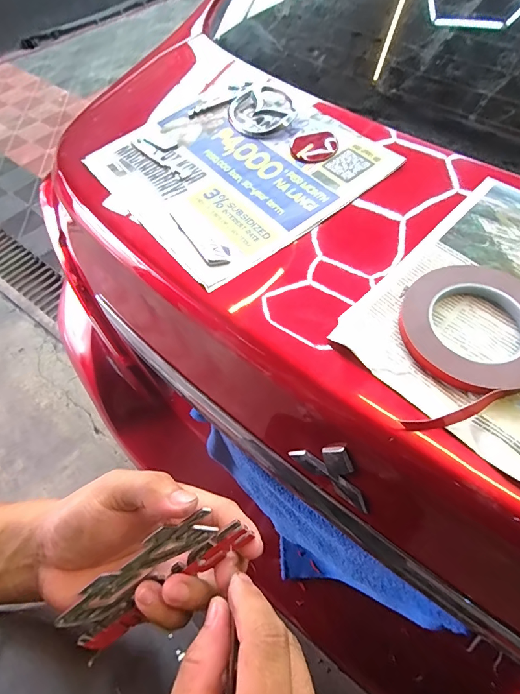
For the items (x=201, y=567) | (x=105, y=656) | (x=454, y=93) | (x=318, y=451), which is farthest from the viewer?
(x=454, y=93)

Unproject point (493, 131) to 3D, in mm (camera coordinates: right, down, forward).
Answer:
(278, -255, 453)

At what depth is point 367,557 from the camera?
50.9cm

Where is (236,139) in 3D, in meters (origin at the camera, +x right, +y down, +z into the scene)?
(-0.031, -0.275, 0.506)

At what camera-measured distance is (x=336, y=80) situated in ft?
1.790

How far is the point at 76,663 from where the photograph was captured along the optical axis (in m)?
0.257

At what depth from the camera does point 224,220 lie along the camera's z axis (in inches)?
16.95

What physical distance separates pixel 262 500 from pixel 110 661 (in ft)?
1.203

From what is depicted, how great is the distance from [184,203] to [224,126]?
157 mm

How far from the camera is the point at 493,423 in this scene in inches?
11.27

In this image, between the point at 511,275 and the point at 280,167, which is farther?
the point at 280,167

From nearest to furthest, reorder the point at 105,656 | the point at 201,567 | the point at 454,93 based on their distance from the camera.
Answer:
the point at 201,567 → the point at 105,656 → the point at 454,93

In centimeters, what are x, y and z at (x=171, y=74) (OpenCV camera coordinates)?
(-15.0, -46.2, 64.8)

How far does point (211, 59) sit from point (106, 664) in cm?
80.7

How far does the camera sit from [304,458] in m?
0.389

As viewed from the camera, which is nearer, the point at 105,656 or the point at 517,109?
the point at 105,656

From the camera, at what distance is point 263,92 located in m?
0.541

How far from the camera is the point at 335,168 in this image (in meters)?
0.456

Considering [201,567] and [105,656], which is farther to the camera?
[105,656]

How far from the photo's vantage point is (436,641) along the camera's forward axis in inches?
22.81

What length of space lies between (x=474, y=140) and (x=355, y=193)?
0.566 ft

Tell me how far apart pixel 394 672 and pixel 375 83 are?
85.6cm

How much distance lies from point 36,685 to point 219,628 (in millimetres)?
137
